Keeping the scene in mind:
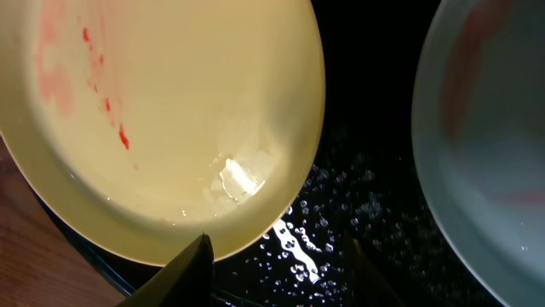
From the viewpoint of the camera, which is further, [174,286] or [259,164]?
[259,164]

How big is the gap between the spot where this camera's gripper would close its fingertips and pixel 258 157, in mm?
53

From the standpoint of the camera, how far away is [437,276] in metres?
0.13

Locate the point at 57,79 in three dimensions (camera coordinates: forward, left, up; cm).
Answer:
(15.7, 12.2, 4.2)

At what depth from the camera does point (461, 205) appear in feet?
0.37

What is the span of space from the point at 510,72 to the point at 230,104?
112 mm

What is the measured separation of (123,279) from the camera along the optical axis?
181mm

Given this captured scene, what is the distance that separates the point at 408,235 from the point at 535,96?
0.07 metres

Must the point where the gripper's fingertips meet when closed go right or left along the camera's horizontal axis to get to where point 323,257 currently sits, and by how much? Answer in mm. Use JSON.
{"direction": "right", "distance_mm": 28}

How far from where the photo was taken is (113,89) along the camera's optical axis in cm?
14.9

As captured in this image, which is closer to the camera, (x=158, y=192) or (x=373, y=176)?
(x=373, y=176)

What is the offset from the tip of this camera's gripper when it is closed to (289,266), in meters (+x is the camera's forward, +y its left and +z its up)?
(0.054, -0.011, -0.027)

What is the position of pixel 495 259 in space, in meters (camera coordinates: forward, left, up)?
(0.114, -0.094, -0.045)

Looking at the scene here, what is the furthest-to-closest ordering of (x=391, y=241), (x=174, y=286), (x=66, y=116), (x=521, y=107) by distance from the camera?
(x=66, y=116) → (x=391, y=241) → (x=521, y=107) → (x=174, y=286)

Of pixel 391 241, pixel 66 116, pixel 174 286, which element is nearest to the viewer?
pixel 174 286

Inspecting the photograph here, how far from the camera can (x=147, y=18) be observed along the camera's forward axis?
5.25 inches

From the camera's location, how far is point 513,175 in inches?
4.25

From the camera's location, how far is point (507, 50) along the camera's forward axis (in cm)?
9.9

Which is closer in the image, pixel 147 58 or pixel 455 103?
pixel 455 103

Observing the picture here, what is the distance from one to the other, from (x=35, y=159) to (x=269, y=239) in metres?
0.15

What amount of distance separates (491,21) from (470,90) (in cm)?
2.4

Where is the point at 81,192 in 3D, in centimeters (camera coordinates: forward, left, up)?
(16.9, 11.6, -2.5)

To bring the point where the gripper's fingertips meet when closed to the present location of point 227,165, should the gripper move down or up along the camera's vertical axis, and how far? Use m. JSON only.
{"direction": "up", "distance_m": 0.028}

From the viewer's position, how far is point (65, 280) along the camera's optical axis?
219mm

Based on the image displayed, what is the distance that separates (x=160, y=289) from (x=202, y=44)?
10.7 centimetres

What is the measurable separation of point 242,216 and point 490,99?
11.9cm

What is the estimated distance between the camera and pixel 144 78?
0.14 m
